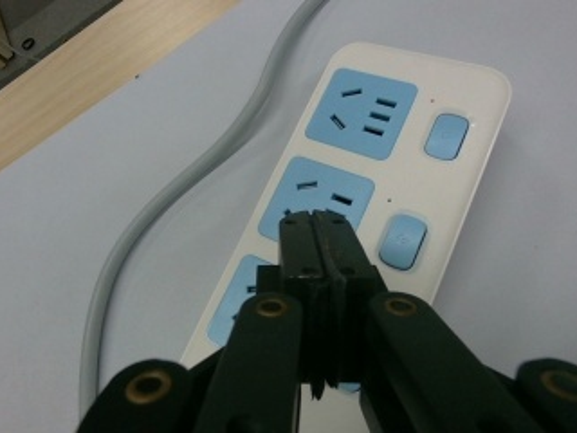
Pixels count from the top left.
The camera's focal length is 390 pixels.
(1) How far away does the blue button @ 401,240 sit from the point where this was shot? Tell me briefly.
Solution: The blue button @ 401,240 sits about 13.2cm away.
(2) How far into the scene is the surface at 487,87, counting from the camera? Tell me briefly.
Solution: About 14.4cm from the camera.
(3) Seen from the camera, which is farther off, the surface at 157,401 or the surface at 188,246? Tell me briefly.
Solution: The surface at 188,246 is more distant.
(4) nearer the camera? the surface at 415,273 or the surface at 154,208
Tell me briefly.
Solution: Should be the surface at 415,273.
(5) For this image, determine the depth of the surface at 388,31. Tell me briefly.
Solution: Around 19.7cm.
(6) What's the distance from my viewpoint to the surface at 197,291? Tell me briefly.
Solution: About 17.7cm.
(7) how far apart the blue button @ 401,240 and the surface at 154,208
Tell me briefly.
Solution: It's about 12.2cm.
